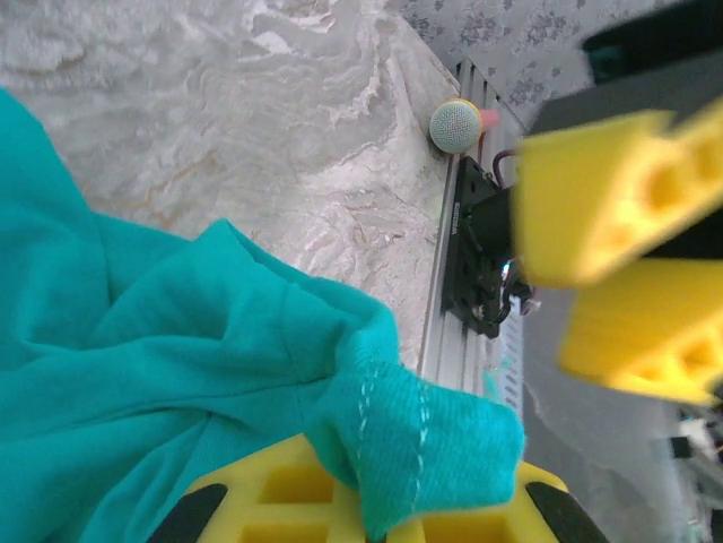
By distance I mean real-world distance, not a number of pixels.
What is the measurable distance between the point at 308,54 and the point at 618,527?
53.3cm

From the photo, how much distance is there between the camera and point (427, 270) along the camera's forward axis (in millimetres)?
368

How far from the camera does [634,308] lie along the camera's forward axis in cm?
12.2

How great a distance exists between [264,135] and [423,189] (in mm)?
167

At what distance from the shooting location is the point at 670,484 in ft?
1.884

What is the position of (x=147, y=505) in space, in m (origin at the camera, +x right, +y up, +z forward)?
(-0.077, -0.081, 0.153)

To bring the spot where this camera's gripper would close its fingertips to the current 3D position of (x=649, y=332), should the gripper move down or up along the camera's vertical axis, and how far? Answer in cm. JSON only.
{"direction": "up", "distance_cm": 2.0}

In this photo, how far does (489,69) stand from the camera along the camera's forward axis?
0.619m

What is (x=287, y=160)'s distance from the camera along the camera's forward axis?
300 millimetres

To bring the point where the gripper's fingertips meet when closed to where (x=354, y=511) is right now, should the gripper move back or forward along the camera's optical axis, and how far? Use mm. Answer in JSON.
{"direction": "back", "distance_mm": 36}

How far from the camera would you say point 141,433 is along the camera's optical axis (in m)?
0.158

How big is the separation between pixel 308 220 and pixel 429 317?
12.5 cm

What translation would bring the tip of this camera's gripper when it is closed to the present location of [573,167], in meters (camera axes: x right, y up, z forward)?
(0.044, 0.058, 0.003)

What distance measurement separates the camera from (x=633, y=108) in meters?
0.096

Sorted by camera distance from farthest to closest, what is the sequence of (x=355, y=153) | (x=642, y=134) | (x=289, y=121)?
(x=355, y=153) > (x=289, y=121) > (x=642, y=134)

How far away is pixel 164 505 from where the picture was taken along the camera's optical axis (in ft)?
0.507

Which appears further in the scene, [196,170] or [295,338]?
[196,170]

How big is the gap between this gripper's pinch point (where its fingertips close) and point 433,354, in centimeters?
25.0

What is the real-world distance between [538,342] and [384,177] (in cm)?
24.0

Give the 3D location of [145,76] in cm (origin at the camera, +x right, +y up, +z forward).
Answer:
(-12.4, 11.0, 24.6)

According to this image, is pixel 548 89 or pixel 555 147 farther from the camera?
pixel 548 89

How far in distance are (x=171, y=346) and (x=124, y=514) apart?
0.058 metres

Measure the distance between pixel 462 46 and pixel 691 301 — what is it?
584mm

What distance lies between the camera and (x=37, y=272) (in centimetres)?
16.1

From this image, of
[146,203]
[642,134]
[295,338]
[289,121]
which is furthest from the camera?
[289,121]

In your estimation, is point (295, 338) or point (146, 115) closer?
point (295, 338)

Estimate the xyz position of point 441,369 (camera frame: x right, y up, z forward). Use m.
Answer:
(0.056, -0.074, 0.337)
